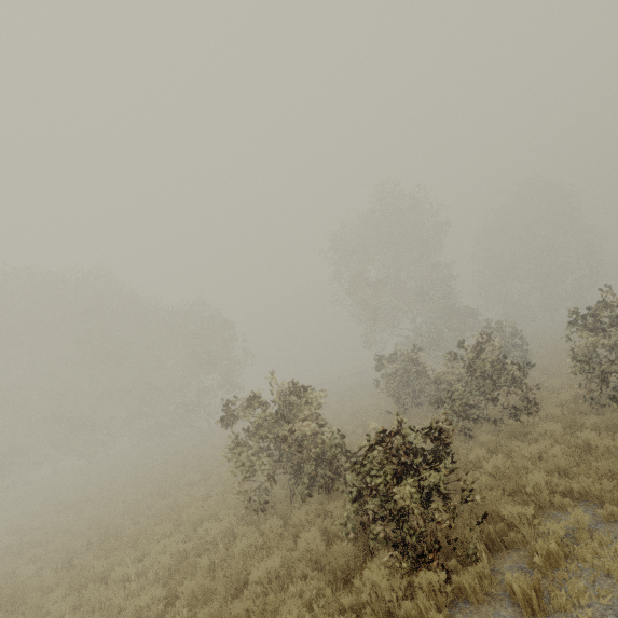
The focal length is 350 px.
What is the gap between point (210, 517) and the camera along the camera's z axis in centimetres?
1052

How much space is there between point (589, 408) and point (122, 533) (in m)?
15.4

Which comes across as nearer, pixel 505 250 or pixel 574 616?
pixel 574 616

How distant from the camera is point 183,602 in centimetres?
631

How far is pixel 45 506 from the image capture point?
1713 cm

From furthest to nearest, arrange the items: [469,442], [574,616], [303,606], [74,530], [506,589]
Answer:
1. [74,530]
2. [469,442]
3. [303,606]
4. [506,589]
5. [574,616]

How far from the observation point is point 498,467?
27.1ft

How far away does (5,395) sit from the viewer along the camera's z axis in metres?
25.7

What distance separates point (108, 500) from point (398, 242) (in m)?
26.7

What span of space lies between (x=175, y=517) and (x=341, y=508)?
20.0 feet

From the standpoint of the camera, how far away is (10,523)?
53.0 feet

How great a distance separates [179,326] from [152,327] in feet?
9.25

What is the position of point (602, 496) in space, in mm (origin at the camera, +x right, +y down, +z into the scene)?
(5324, 3407, 5958)

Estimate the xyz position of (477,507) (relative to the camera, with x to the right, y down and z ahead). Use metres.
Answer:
(3.35, 3.94, 6.62)

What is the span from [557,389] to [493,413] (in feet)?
12.3

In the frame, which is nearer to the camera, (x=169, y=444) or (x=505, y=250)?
(x=169, y=444)

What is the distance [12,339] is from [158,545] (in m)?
25.1

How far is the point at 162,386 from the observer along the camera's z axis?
31.7 metres

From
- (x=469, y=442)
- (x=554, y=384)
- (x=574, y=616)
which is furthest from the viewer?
(x=554, y=384)

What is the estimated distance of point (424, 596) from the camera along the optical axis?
4.64m

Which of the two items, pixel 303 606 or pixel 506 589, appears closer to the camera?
pixel 506 589

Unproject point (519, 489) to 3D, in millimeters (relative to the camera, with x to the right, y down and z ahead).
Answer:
(4389, 3758, 6920)

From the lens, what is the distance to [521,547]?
5.49m
